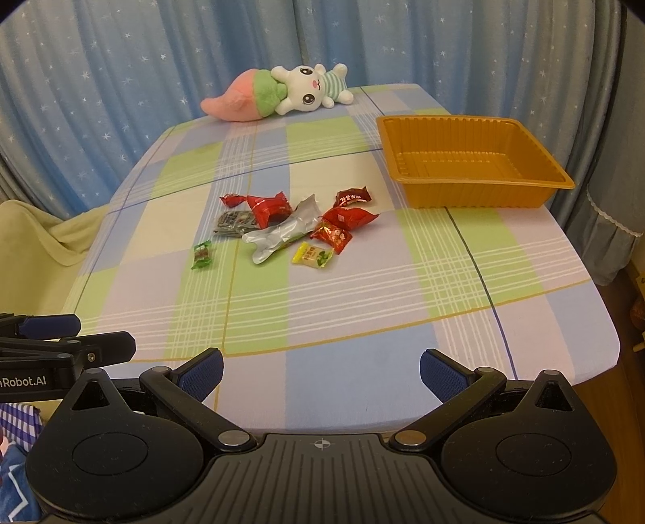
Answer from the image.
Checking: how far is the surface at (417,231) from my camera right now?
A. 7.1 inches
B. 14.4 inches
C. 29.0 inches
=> B
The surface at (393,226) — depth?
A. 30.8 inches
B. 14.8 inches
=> B
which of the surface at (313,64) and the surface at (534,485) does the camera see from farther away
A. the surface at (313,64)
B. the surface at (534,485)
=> A
